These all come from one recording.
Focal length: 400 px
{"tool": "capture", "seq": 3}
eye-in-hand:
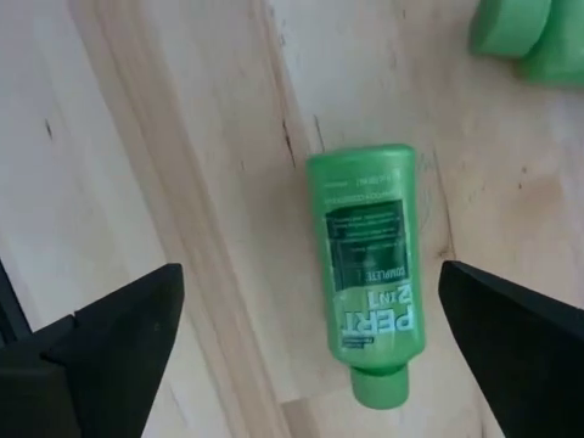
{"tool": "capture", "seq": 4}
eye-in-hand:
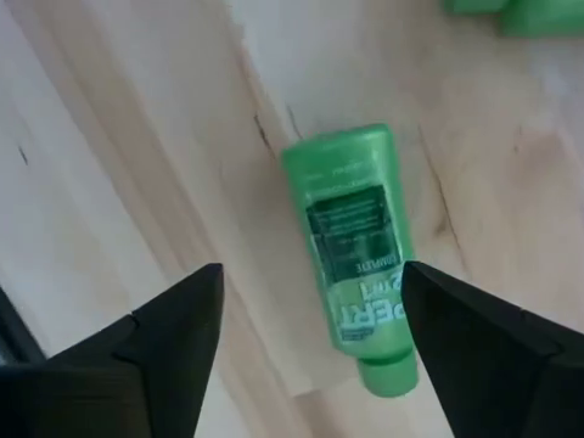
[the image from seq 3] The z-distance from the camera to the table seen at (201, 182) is 6.2 inches.
